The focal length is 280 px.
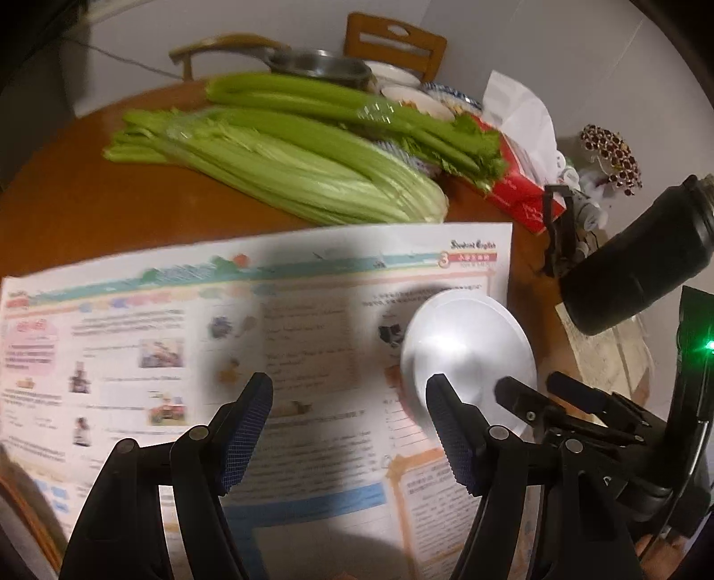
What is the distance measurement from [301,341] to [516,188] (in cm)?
30.6

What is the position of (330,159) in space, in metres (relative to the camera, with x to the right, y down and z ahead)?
(-0.017, -0.116, 0.197)

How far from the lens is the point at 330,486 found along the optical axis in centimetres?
14.7

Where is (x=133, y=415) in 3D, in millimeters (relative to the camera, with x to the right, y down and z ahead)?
(-145, 73, 128)

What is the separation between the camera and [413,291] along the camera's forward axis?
0.22 m

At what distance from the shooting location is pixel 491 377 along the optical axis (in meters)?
0.18

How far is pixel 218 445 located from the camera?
0.07 metres

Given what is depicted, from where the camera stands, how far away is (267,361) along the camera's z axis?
0.17 meters

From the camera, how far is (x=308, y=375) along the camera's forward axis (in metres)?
0.17

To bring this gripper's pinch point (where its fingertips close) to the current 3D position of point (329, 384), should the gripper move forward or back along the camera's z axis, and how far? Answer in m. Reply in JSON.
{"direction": "forward", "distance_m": 0.046}

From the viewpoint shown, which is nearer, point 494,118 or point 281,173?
point 281,173

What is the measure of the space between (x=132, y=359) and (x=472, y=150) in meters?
0.32

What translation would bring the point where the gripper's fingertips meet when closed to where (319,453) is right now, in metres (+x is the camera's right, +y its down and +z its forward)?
(-0.020, 0.058, 0.025)

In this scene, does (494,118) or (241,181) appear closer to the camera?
(241,181)

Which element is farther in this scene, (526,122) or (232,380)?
(526,122)

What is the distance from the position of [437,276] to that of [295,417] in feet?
0.51

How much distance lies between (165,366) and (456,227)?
237 mm

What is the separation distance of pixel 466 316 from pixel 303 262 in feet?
0.41

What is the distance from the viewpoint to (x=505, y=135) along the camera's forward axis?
25.5 cm

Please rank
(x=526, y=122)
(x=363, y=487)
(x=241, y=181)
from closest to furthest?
(x=363, y=487) < (x=241, y=181) < (x=526, y=122)

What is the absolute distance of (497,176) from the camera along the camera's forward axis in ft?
0.67

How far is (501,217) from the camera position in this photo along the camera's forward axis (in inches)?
12.43

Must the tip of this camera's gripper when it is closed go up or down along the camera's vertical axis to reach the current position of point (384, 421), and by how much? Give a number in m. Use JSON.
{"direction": "down", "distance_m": 0.044}

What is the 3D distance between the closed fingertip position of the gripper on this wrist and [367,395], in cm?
5.7

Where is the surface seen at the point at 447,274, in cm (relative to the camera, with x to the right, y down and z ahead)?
(8.0, -2.7, 22.1)

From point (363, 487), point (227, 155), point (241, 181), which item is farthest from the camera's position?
point (241, 181)

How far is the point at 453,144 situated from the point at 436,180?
0.10m
